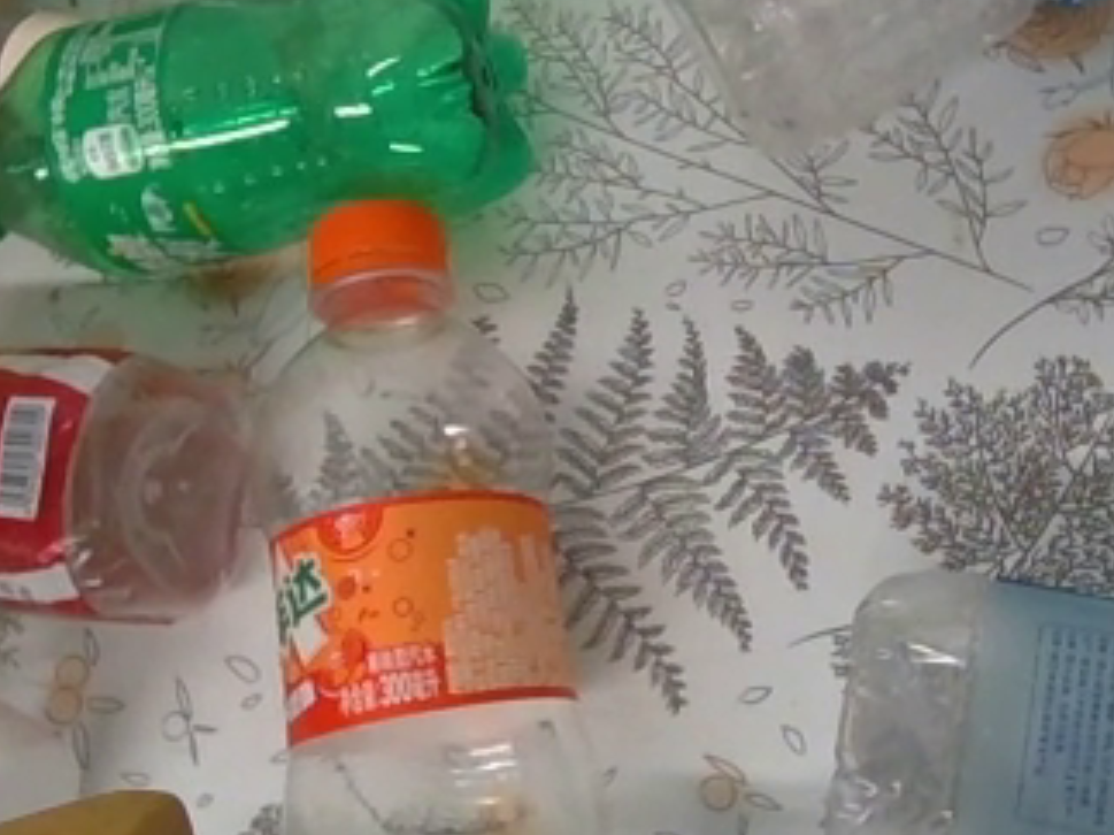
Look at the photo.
[request] To slip past the green bottle at (x=177, y=139) without contact, should the gripper travel along the left or right part of the frame?
[reply] right
[request] Scanning this photo from bottom to top, which do you reach first, the orange-label bottle at (x=422, y=605) or the green bottle at (x=177, y=139)?
[reply] the orange-label bottle
[request] Always grabbing the leftmost remaining item in view, which of the green bottle at (x=177, y=139) or the orange-label bottle at (x=422, y=605) gets picked second?
[reply] the orange-label bottle
[request] In pixel coordinates with the origin at the top-left and y increasing downward, which has the larger y value: the green bottle at (x=177, y=139) or the orange-label bottle at (x=422, y=605)?
[reply] the orange-label bottle
